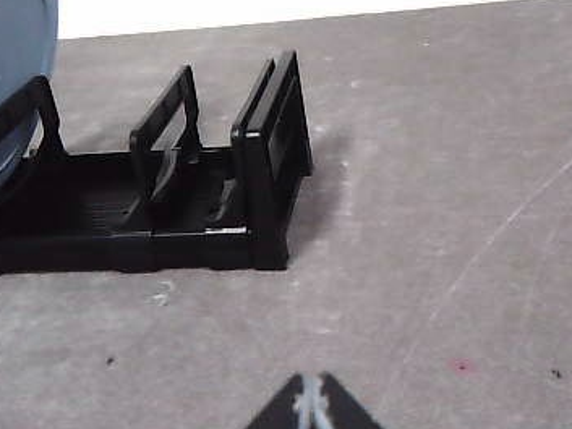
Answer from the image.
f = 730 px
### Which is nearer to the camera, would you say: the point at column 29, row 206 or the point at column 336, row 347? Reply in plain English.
It's the point at column 336, row 347.

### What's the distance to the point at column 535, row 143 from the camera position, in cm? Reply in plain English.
Its depth is about 46 cm.

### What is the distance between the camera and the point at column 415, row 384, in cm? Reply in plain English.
I'd estimate 30 cm.

